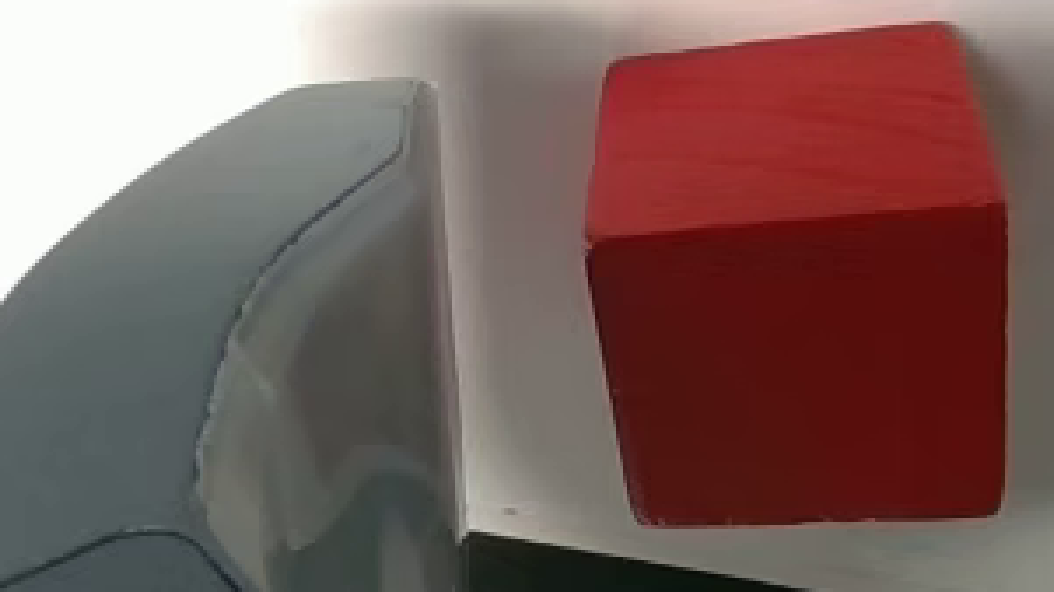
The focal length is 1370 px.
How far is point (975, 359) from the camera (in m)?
0.133
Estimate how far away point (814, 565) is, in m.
0.208
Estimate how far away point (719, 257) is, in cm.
13.0
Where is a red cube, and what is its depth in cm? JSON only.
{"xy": [796, 236], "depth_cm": 12.9}
